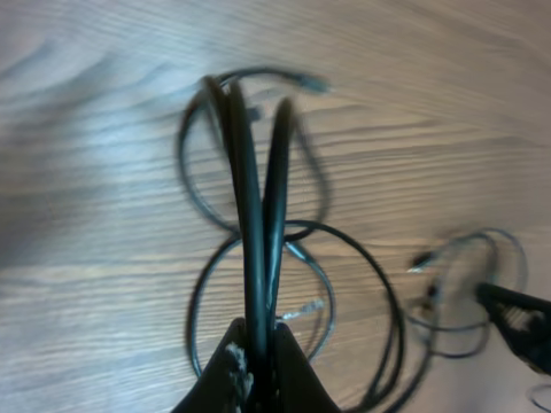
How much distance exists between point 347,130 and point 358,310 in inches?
6.87

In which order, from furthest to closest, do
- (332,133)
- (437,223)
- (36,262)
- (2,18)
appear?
(437,223), (332,133), (36,262), (2,18)

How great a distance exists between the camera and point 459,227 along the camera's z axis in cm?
42.4

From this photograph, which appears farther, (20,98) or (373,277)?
(373,277)

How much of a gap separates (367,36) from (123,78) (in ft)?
0.62

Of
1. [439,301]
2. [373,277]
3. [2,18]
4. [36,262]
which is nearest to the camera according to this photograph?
[2,18]

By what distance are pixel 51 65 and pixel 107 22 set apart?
0.04 metres

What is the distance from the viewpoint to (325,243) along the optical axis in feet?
1.05

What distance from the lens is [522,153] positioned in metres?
0.46

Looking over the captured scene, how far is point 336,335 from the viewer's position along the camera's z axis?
13.94 inches

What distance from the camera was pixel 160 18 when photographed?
211 mm

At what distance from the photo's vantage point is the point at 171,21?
0.21 m

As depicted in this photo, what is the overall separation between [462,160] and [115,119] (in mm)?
343

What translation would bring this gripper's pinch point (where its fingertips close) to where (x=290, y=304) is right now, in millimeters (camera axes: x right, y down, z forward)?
(16, 49, 219)

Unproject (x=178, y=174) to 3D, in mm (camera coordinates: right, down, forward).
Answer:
(-62, -20, 238)

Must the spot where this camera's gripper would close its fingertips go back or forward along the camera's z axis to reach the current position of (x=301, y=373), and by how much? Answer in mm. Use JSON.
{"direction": "back", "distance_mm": 29}

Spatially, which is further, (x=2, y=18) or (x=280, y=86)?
(x=280, y=86)

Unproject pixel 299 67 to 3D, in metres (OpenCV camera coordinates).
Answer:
(0.017, -0.100, 0.267)

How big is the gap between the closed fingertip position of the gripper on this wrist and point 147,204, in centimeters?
16.0

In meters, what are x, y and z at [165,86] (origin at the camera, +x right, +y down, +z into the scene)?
(-0.065, -0.072, 0.221)

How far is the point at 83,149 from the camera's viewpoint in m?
0.20

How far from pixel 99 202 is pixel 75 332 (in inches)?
3.25

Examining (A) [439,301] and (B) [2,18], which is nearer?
(B) [2,18]

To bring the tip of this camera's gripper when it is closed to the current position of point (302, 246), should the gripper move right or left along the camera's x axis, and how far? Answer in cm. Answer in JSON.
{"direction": "right", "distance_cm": 2.5}

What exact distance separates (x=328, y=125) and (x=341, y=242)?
4.06 inches

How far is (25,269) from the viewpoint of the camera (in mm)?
203

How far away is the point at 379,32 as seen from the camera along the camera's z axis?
29.9 cm
